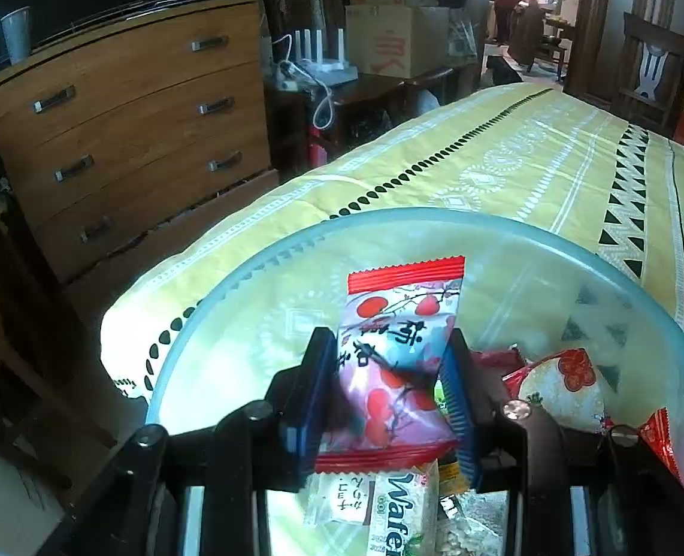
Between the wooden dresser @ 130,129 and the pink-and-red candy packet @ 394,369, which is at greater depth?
The wooden dresser
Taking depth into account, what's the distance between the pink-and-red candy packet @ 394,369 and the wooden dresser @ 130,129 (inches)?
36.0 in
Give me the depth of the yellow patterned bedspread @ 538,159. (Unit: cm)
60.2 cm
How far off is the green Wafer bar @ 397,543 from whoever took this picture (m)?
0.169 m
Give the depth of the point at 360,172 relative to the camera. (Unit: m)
0.539 m
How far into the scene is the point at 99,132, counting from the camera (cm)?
67.6 cm
